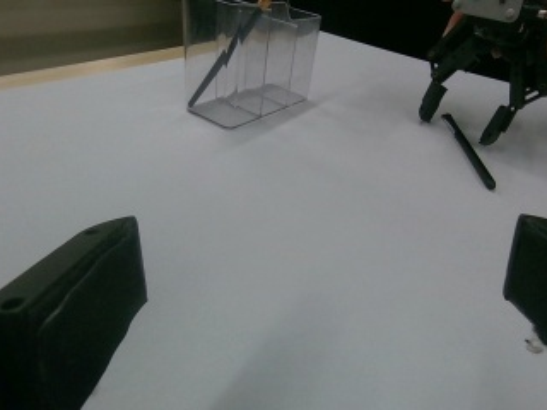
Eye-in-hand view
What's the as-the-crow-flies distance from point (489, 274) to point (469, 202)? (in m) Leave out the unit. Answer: 0.077
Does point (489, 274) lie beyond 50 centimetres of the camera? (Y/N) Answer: N
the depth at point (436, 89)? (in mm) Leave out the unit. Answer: 379
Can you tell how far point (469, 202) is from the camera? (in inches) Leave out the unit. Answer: 10.9
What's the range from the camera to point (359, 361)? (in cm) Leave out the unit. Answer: 16.1
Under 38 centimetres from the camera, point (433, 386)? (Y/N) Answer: Y
